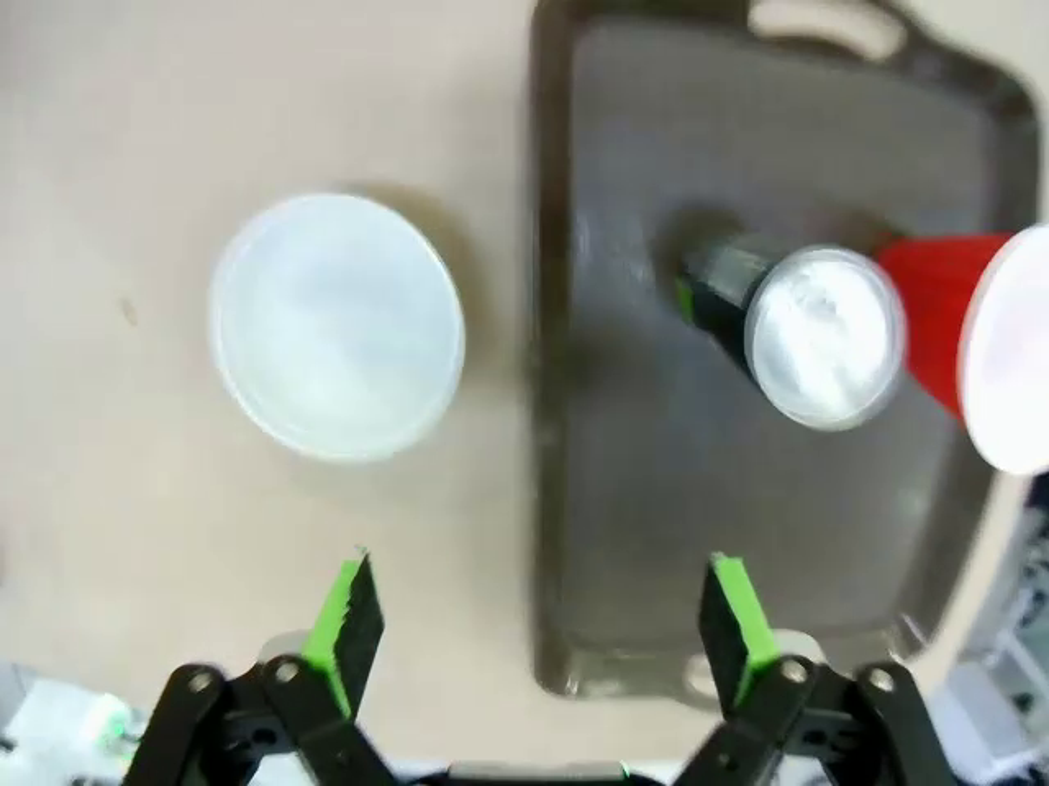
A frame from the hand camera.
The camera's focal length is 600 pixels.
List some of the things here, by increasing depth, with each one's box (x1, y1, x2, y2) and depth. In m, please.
- black can: [675, 234, 906, 431], 0.162 m
- red plastic cup: [877, 226, 1049, 475], 0.165 m
- white bowl: [210, 193, 465, 462], 0.284 m
- dark gray tray: [533, 0, 1038, 701], 0.306 m

